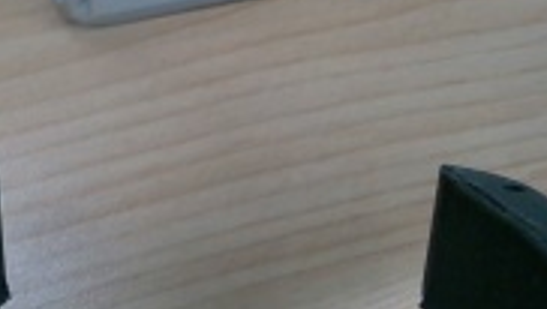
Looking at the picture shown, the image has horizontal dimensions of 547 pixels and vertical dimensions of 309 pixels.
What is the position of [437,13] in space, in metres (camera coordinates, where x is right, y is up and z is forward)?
(0.045, 0.040, 0.196)

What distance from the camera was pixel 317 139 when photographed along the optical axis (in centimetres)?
16.1

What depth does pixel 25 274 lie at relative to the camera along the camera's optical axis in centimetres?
12.3

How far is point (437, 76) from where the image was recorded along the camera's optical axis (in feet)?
0.59

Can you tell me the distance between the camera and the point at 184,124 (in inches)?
6.05

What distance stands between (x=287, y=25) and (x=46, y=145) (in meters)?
0.07

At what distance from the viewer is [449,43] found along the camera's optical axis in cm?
19.0

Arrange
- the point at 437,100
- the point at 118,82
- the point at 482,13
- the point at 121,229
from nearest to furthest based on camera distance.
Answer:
the point at 121,229 < the point at 118,82 < the point at 437,100 < the point at 482,13

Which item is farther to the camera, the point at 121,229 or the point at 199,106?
the point at 199,106

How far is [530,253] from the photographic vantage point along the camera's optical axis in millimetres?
81

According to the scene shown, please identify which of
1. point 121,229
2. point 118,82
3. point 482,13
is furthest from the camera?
point 482,13

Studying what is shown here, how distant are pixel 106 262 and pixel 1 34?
68 mm

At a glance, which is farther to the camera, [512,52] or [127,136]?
[512,52]

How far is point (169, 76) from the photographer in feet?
0.53

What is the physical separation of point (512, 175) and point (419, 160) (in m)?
0.02

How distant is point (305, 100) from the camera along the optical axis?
0.17m

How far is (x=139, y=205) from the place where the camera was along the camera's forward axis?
0.14 meters

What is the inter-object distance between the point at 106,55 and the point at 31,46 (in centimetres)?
1.9

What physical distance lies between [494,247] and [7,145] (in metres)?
0.10

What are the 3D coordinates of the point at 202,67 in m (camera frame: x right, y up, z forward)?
(-0.018, 0.022, 0.165)

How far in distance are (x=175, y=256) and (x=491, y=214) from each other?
0.07 m

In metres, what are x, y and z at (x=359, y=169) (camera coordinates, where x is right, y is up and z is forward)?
(0.019, -0.004, 0.158)
